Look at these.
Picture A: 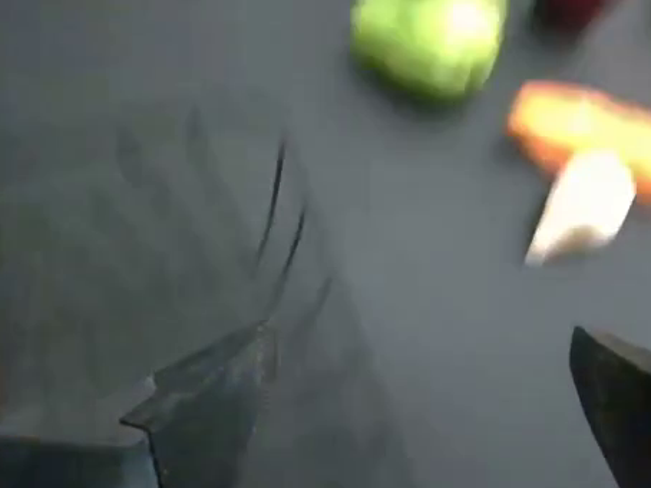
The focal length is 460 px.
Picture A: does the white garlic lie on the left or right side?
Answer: Right
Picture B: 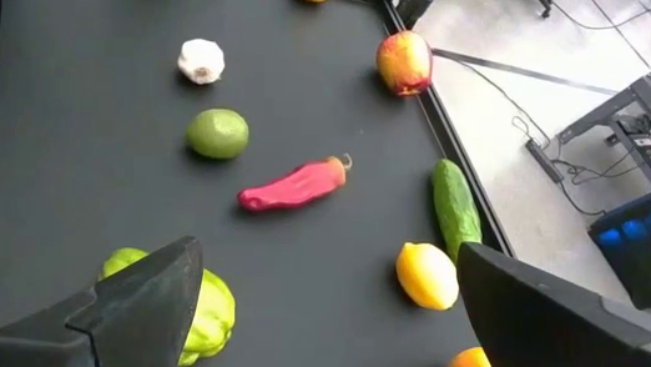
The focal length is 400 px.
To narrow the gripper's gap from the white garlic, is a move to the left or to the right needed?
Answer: Left
